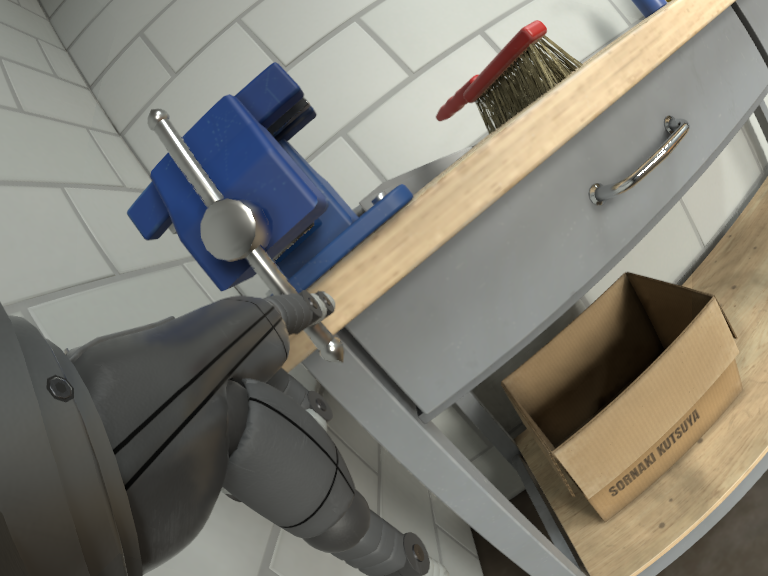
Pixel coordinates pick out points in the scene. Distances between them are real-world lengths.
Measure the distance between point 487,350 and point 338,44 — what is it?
85.1cm

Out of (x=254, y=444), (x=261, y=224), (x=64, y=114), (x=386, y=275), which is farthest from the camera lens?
(x=64, y=114)

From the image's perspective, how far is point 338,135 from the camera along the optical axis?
0.88 meters

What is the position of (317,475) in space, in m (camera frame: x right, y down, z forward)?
(-0.014, 0.039, 0.074)

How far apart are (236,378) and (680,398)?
66.7 centimetres

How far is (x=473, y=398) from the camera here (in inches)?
34.97

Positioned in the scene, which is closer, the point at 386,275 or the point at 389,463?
the point at 386,275

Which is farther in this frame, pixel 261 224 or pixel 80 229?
pixel 80 229

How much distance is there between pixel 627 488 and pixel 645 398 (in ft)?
0.62

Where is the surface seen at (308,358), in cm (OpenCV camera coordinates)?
(-6.8, 6.3, 34.3)

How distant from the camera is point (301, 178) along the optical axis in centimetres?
19.7

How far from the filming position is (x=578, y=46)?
833mm

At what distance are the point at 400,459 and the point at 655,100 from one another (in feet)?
1.47

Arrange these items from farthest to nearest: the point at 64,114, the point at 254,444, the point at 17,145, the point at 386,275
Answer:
the point at 64,114, the point at 17,145, the point at 386,275, the point at 254,444

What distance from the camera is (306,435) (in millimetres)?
76

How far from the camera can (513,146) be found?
25.7 centimetres

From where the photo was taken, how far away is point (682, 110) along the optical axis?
0.984 feet

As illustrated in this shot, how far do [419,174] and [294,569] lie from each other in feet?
2.06

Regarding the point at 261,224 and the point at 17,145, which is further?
the point at 17,145

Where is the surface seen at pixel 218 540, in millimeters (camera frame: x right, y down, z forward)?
(-200, 305, 377)

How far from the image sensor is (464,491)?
37.1 cm

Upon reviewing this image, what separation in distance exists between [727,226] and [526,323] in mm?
1167

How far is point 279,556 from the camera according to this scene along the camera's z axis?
0.43 metres
